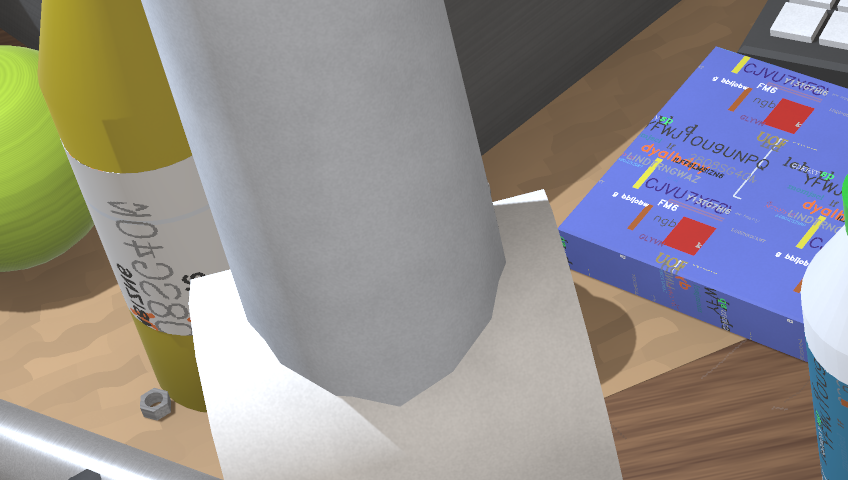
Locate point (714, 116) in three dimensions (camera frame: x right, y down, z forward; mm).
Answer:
(103, -44, 866)

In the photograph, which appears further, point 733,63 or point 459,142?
point 733,63

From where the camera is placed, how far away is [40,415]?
823 millimetres

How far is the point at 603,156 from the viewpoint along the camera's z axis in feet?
2.927

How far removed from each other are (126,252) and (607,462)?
0.781 feet

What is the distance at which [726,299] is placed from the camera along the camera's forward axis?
2.652ft

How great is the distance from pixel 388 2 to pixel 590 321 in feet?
1.035

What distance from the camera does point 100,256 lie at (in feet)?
2.971

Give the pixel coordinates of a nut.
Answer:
[152, 399]

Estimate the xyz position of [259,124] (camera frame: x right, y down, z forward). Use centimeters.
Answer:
(-3.7, -2.6, 54.6)

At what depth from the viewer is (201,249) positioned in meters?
0.784

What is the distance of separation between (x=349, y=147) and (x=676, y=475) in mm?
269

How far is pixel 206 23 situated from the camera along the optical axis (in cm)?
53.3

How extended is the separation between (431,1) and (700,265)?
0.935 feet

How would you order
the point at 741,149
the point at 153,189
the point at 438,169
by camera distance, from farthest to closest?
the point at 741,149, the point at 153,189, the point at 438,169

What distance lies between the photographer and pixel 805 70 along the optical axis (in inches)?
35.06

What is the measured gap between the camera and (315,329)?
584 mm

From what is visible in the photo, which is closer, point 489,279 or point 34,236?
point 489,279
